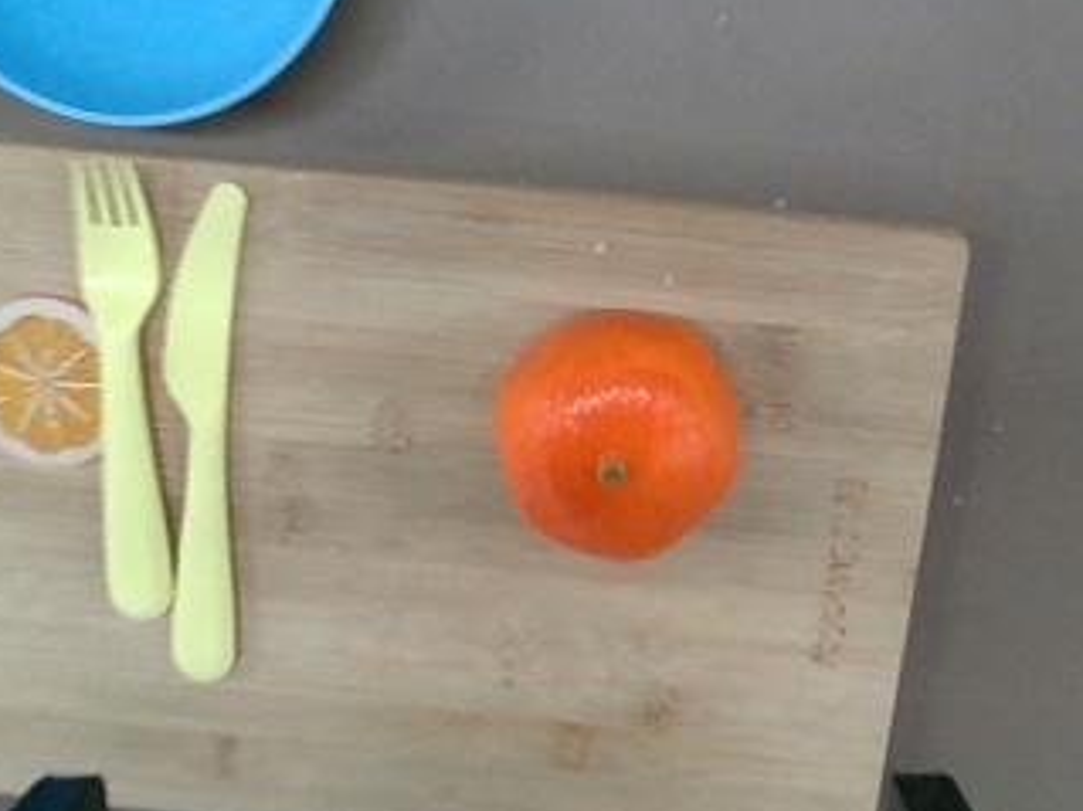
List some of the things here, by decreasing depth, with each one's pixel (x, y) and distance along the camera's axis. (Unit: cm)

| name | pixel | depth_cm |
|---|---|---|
| yellow knife | [198, 344] | 42.7 |
| yellow fork | [117, 246] | 41.7 |
| orange tangerine | [619, 429] | 37.3 |

